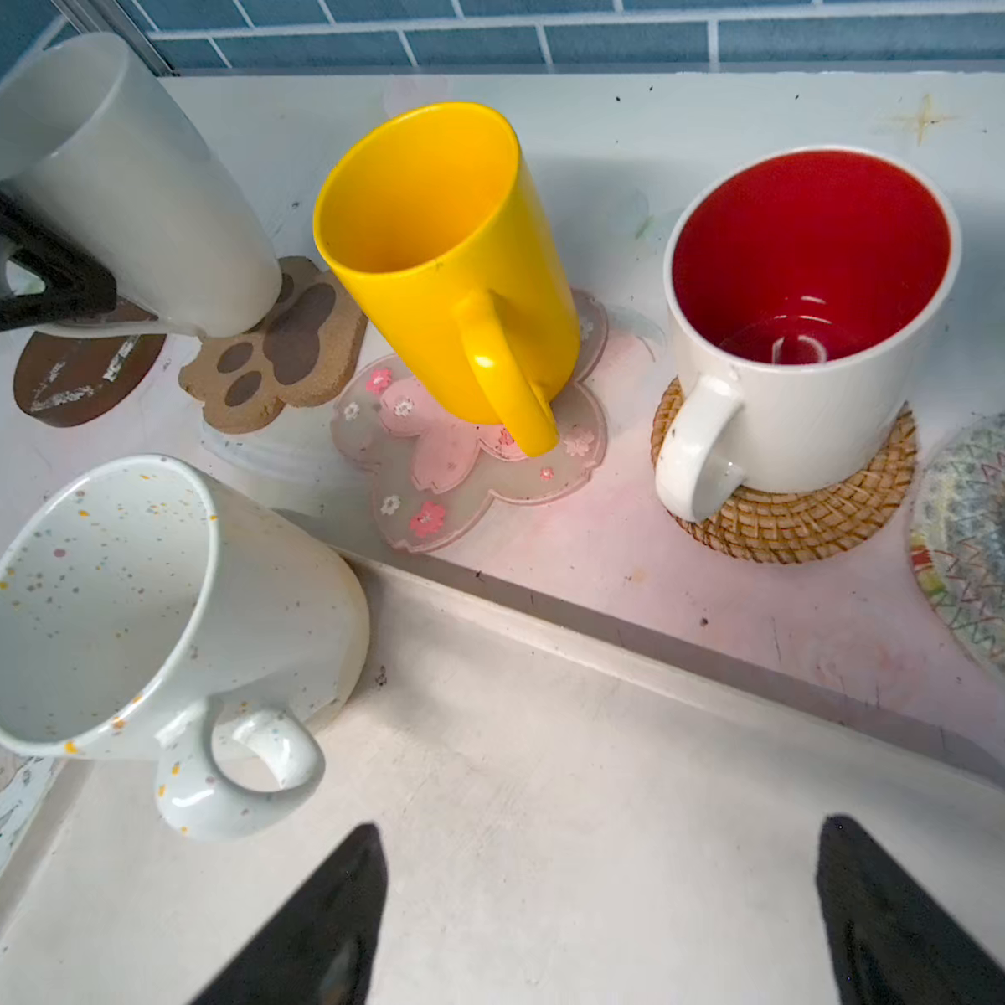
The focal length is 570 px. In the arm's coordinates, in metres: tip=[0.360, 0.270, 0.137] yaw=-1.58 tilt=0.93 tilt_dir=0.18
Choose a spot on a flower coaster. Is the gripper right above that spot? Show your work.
Flower coaster: at (472, 469)
Going straight down, the gripper lands at: (670, 827)
Gap right in the picture ≈ -0.088 m
Gap up in the picture ≈ 0.145 m
Picture right, in the arm's axes = (cos(yaw), sin(yaw)) = (cos(-1.58), sin(-1.58)) = (-0.009, -1.000)
Picture up, in the arm's axes = (-sin(yaw), cos(yaw)) = (1.000, -0.009)
Move = gap right × picture right + gap up × picture up = -0.088 × (-0.009, -1.000) + 0.145 × (1.000, -0.009) = (0.146, 0.087) m
Goal = tip + move = (0.360, 0.270) + (0.146, 0.087) = (0.506, 0.357) m
Distance to move = √(0.146² + 0.087²) = 0.170 m
Lined up (within 0.02 m)? 0.170 ≥ 0.02, so no
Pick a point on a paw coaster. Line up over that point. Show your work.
Paw coaster: at (271, 357)
Going straight down, the gripper lands at: (670, 827)
Gap right in the picture ≈ -0.224 m
Gap up in the picture ≈ 0.231 m
Picture right, in the arm's axes = (cos(yaw), sin(yaw)) = (cos(-1.58), sin(-1.58)) = (-0.009, -1.000)
Picture up, in the arm's axes = (-sin(yaw), cos(yaw)) = (1.000, -0.009)
Move = gap right × picture right + gap up × picture up = -0.224 × (-0.009, -1.000) + 0.231 × (1.000, -0.009) = (0.233, 0.222) m
Goal = tip + move = (0.360, 0.270) + (0.233, 0.222) = (0.593, 0.492) m
Distance to move = √(0.233² + 0.222²) = 0.322 m
Lined up to begin with (within 0.02 m)? 0.322 ≥ 0.02, so no
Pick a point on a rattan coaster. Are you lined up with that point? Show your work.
Rattan coaster: at (811, 521)
Going straight down, the gripper lands at: (670, 827)
Gap right in the picture ≈ 0.063 m
Gap up in the picture ≈ 0.104 m
Picture right, in the arm's axes = (cos(yaw), sin(yaw)) = (cos(-1.58), sin(-1.58)) = (-0.009, -1.000)
Picture up, in the arm's axes = (-sin(yaw), cos(yaw)) = (1.000, -0.009)
Move = gap right × picture right + gap up × picture up = 0.063 × (-0.009, -1.000) + 0.104 × (1.000, -0.009) = (0.103, -0.064) m
Goal = tip + move = (0.360, 0.270) + (0.103, -0.064) = (0.463, 0.206) m
Distance to move = √(0.103² + (-0.064)²) = 0.121 m
Lined up (within 0.02 m)? 0.121 ≥ 0.02, so no
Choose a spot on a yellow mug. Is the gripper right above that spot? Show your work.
Yellow mug: at (446, 262)
Going straight down, the gripper lands at: (670, 827)
Gap right in the picture ≈ -0.054 m
Gap up in the picture ≈ 0.159 m
Picture right, in the arm's axes = (cos(yaw), sin(yaw)) = (cos(-1.58), sin(-1.58)) = (-0.009, -1.000)
Picture up, in the arm's axes = (-sin(yaw), cos(yaw)) = (1.000, -0.009)
Move = gap right × picture right + gap up × picture up = -0.054 × (-0.009, -1.000) + 0.159 × (1.000, -0.009) = (0.159, 0.053) m
Goal = tip + move = (0.360, 0.270) + (0.159, 0.053) = (0.519, 0.323) m
Distance to move = √(0.159² + 0.053²) = 0.168 m
Lined up (within 0.02 m)? 0.168 ≥ 0.02, so no
